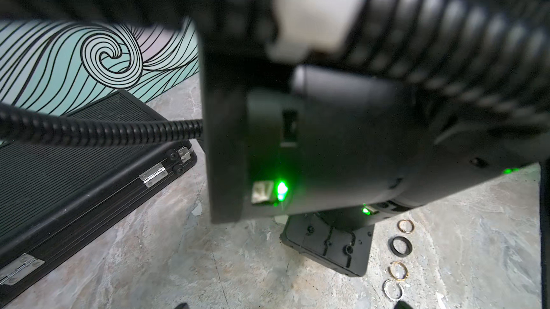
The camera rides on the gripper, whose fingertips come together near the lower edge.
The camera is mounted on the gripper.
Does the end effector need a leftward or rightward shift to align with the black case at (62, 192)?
Left.
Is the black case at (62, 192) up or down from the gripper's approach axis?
Down.
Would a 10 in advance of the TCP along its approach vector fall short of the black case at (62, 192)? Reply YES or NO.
NO.
